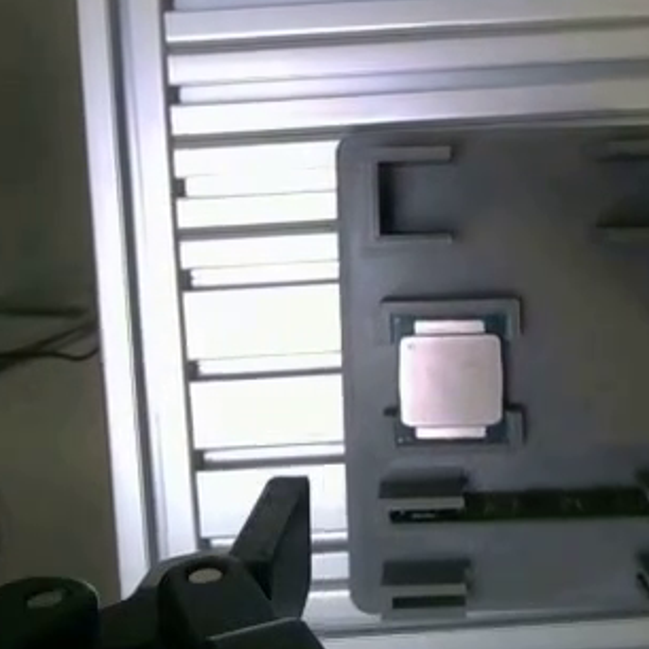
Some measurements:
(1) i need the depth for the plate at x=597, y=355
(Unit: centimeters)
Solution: ~35.2 cm
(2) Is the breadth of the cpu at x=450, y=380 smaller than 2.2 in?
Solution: yep
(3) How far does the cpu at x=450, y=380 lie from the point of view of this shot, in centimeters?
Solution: ~33.7 cm
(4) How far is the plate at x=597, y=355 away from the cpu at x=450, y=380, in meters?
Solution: ~0.065 m
